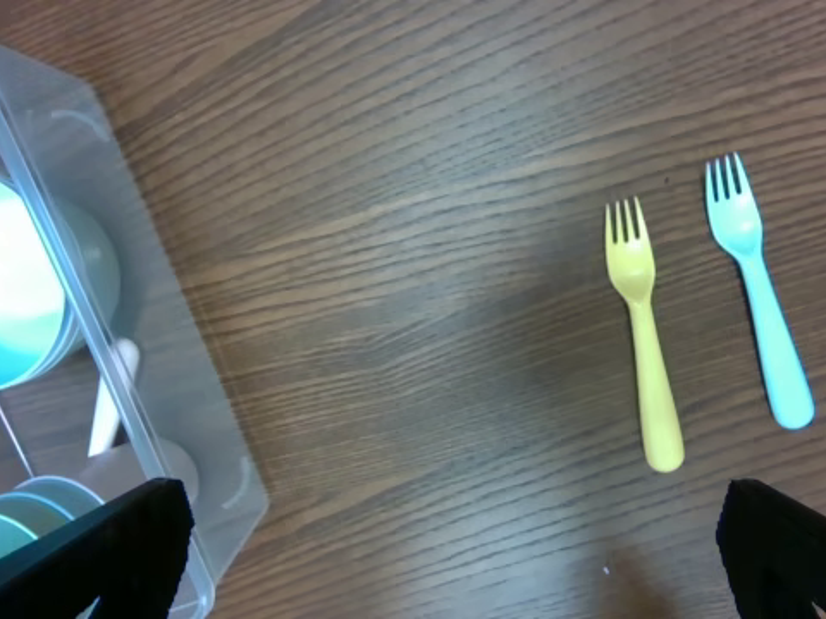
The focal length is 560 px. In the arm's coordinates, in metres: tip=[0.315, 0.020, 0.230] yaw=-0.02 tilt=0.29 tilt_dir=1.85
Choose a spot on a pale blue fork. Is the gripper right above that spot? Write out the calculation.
Pale blue fork: at (732, 203)
Spot straight below the gripper: (484, 303)
Error right in the image ≈ 0.133 m
Error up in the image ≈ 0.059 m
Image right, in the arm's axes = (cos(yaw), sin(yaw)) = (cos(-0.02), sin(-0.02)) = (1.000, -0.020)
Image up, in the arm's axes = (-sin(yaw), cos(yaw)) = (0.020, 1.000)
Move = error right × image right + error up × image up = 0.133 × (1.000, -0.020) + 0.059 × (0.020, 1.000) = (0.134, 0.056) m
Goal = tip + move = (0.315, 0.020) + (0.134, 0.056) = (0.449, 0.076) m
Length of the move = √(0.134² + 0.056²) = 0.145 m
Lined up (within 0.02 m)? 0.145 ≥ 0.02, so no
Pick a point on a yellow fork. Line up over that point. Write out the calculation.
Yellow fork: at (632, 272)
Spot straight below the gripper: (484, 303)
Error right in the image ≈ 0.082 m
Error up in the image ≈ 0.021 m
Image right, in the arm's axes = (cos(yaw), sin(yaw)) = (cos(-0.02), sin(-0.02)) = (1.000, -0.020)
Image up, in the arm's axes = (-sin(yaw), cos(yaw)) = (0.020, 1.000)
Move = error right × image right + error up × image up = 0.082 × (1.000, -0.020) + 0.021 × (0.020, 1.000) = (0.082, 0.019) m
Goal = tip + move = (0.315, 0.020) + (0.082, 0.019) = (0.397, 0.039) m
Length of the move = √(0.082² + 0.019²) = 0.084 m
Lined up to begin with (within 0.02 m)? 0.084 ≥ 0.02, so no
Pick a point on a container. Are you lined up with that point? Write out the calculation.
Container: at (0, 117)
Spot straight below the gripper: (484, 303)
Error right in the image ≈ -0.212 m
Error up in the image ≈ 0.094 m
Image right, in the arm's axes = (cos(yaw), sin(yaw)) = (cos(-0.02), sin(-0.02)) = (1.000, -0.020)
Image up, in the arm's axes = (-sin(yaw), cos(yaw)) = (0.020, 1.000)
Move = error right × image right + error up × image up = -0.212 × (1.000, -0.020) + 0.094 × (0.020, 1.000) = (-0.210, 0.098) m
Goal = tip + move = (0.315, 0.020) + (-0.210, 0.098) = (0.105, 0.118) m
Length of the move = √((-0.210)² + 0.098²) = 0.232 m
Lined up (within 0.02 m)? 0.232 ≥ 0.02, so no
